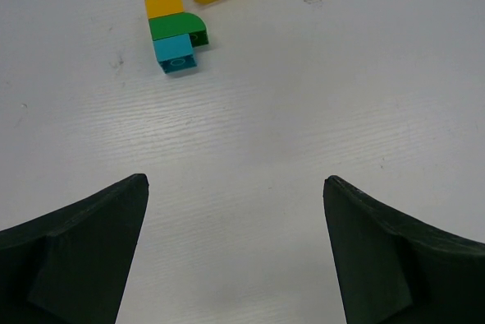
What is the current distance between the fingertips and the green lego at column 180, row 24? 18.0cm.
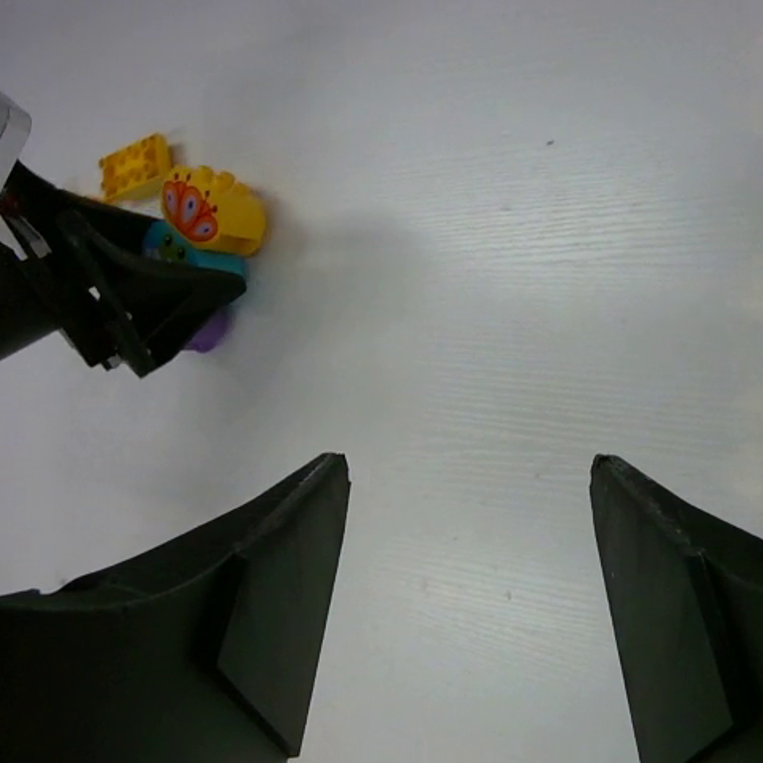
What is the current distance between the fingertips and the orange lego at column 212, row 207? 29.3cm.
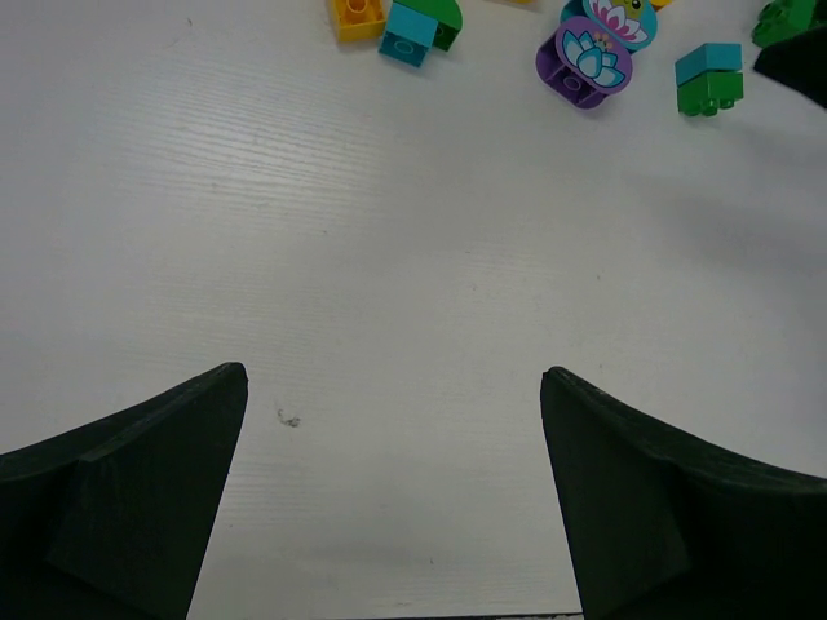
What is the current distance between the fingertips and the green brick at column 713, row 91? 36.7cm.
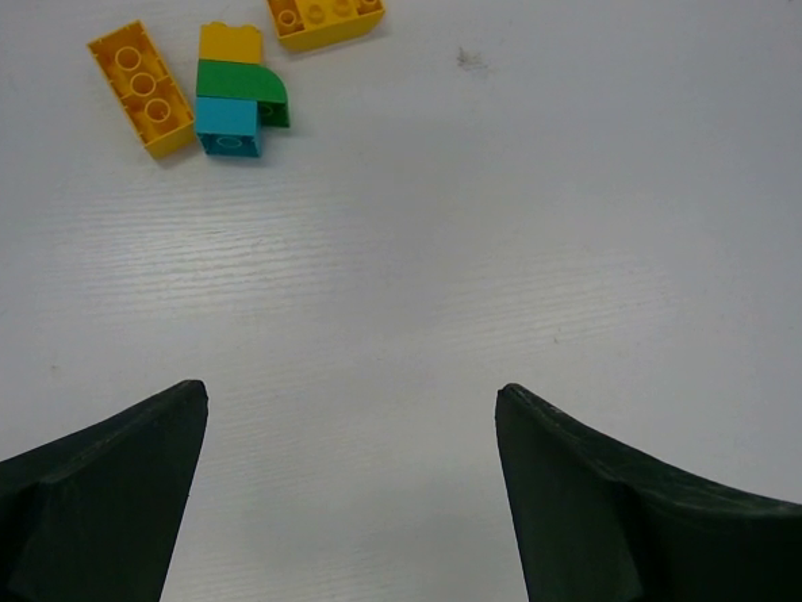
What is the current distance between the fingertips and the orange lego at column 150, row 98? 22.0cm.
